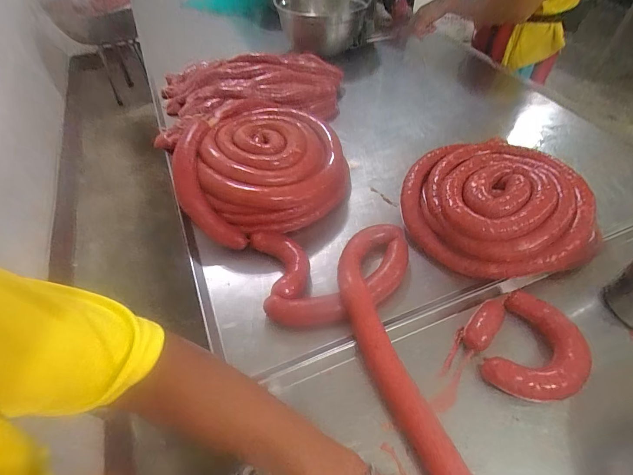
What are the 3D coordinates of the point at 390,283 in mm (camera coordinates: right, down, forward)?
(122, 75, 558)

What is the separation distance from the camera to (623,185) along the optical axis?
2.418 ft

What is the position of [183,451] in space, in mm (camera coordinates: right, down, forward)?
(-408, 658, 1048)

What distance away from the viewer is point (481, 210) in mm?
553

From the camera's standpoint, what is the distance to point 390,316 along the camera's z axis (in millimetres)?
530

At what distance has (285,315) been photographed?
52.1 centimetres

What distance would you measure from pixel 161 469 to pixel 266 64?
47.18 inches

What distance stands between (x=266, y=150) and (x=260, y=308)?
0.285m

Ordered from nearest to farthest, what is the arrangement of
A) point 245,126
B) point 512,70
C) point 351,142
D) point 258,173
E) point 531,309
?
point 531,309, point 258,173, point 245,126, point 351,142, point 512,70

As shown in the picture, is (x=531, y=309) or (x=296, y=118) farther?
(x=296, y=118)

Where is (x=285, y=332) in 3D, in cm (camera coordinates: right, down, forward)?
(-4.7, 14.5, 51.8)

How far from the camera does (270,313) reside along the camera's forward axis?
0.524 m

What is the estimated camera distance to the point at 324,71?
97.5cm

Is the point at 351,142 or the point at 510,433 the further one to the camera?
the point at 351,142

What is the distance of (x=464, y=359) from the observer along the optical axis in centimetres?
49.1

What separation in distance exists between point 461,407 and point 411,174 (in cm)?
41.1

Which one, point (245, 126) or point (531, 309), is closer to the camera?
point (531, 309)

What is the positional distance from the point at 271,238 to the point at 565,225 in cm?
47.7

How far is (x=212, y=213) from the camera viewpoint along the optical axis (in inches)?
24.18

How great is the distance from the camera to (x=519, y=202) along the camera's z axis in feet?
1.795

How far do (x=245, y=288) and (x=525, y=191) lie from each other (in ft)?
1.619

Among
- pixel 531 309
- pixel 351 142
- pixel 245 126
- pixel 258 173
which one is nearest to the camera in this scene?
pixel 531 309

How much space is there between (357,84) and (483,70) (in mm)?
464
